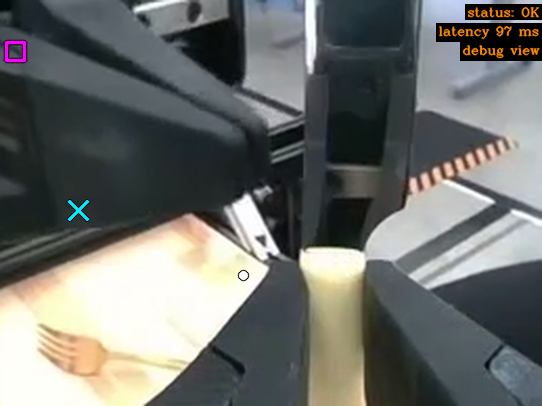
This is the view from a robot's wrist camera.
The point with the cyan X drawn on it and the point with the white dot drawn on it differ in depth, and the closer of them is the point with the cyan X drawn on it.
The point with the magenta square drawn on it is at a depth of 0.107 meters.
